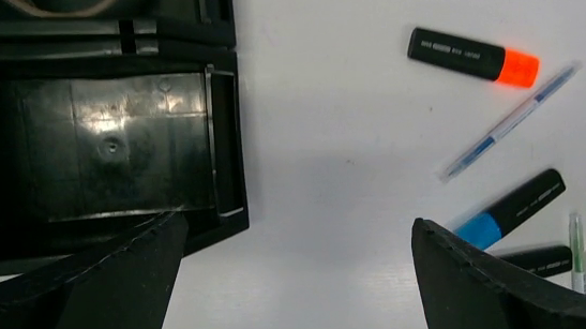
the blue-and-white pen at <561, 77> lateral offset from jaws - 213 millimeters to the right
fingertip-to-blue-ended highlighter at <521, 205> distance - 264 millimeters
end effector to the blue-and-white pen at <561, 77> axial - 207 millimeters
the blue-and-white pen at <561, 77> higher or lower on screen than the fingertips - higher
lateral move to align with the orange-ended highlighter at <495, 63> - 145 millimeters to the right
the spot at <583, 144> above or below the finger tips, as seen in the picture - above
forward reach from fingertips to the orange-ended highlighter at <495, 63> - 191 millimeters
